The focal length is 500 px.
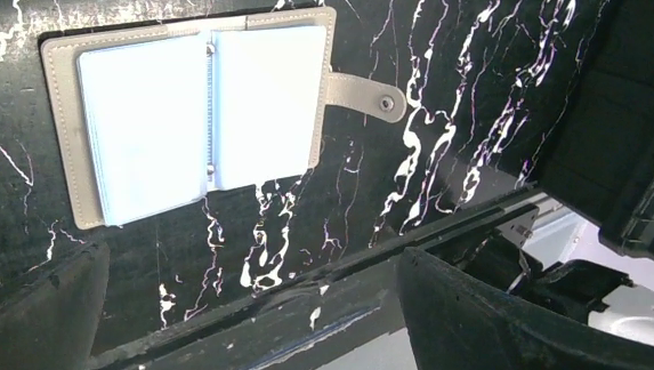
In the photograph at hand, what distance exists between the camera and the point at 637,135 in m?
0.50

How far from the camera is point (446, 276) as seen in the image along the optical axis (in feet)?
0.39

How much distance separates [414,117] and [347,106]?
93 mm

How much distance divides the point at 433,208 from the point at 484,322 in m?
0.40

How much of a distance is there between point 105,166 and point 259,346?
0.838 ft

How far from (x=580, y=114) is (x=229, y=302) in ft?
1.33

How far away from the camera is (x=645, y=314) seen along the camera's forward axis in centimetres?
44.0

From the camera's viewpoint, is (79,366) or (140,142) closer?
(79,366)

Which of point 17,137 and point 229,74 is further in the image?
point 229,74

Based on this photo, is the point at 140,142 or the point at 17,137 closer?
the point at 17,137

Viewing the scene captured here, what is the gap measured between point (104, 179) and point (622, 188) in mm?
483

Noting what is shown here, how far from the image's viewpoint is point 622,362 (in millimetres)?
67

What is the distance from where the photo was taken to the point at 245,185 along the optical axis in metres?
0.30

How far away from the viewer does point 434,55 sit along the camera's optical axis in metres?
0.37

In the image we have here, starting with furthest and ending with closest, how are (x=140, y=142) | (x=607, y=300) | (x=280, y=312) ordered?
(x=607, y=300) > (x=280, y=312) > (x=140, y=142)

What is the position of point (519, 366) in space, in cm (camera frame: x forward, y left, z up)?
(8.5, -3.1, -3.0)

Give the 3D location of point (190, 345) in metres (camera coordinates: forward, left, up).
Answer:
(0.372, 0.107, -0.125)

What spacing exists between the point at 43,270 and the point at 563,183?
22.17 inches

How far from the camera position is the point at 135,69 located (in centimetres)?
22.1

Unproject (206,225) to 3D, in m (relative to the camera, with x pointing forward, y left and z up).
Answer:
(0.315, 0.079, -0.027)

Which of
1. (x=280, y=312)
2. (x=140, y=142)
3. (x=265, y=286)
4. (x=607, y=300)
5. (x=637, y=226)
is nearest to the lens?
(x=140, y=142)

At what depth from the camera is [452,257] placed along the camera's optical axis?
0.56 metres

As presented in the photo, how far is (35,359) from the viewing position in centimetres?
9.4
